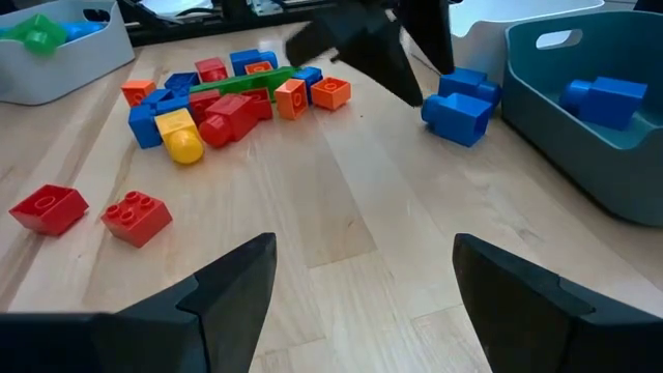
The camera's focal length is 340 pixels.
Can you tell how far the small orange block at pixel (291, 92) is from the camera? Tell me briefly. Answer: Depth: 0.346 m.
Distance of the red block at pixel (135, 219) from the lens? Tell me briefly. Answer: I'd estimate 0.236 m.
Ignore everything else; how wide is the tiny orange block at pixel (333, 89)? Tell me briefly. Answer: That'd be about 0.046 m.
